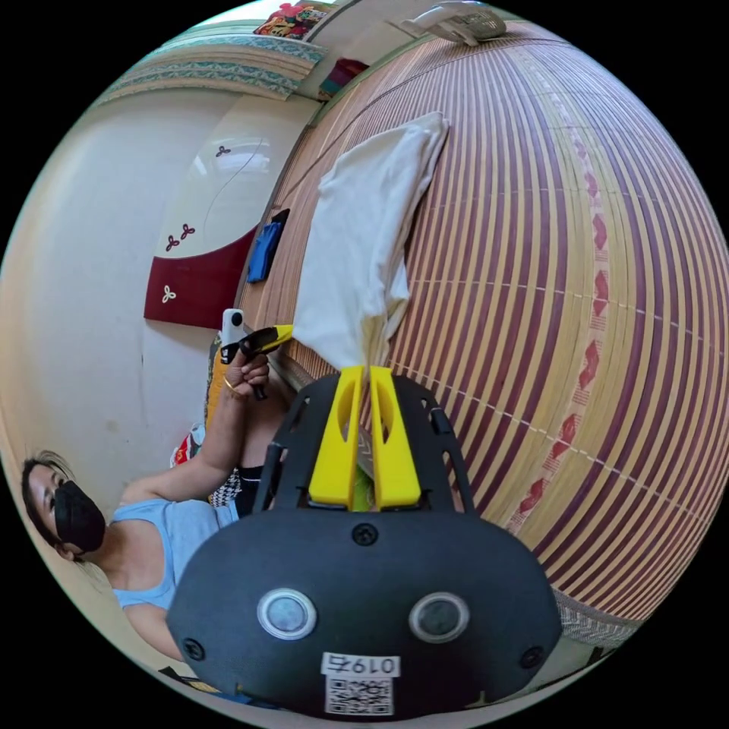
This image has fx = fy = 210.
In this picture, how far from the camera is pixel (368, 190)? Measure in cm. A rough figure will do. Don't use digits. Answer: twenty-one centimetres
what depth is pixel (447, 363) at
Measure in cm. A rough figure will do. Don't use digits. Answer: fifteen centimetres
Depth check: which is nearer the camera, pixel (414, 248) or pixel (342, 197)? Answer: pixel (414, 248)
closer to camera: pixel (493, 456) or pixel (446, 215)? Answer: pixel (493, 456)
how far away is pixel (368, 190) from pixel (493, 456)
Measure in cm. A rough figure will do. Don't use digits. Answer: thirty centimetres
how far away is pixel (447, 363) from pixel (342, 197)
Measure in cm. A rough figure will do. Don't use digits. Answer: twenty-nine centimetres
Report the depth value at pixel (306, 258). Measure in cm. A rough figure will do. Don't use digits. Answer: thirty-five centimetres
Taking depth into account, what's the distance between pixel (306, 258) and pixel (446, 215)? Measure in cm. A rough figure will do. Don't use digits. Answer: twenty-seven centimetres
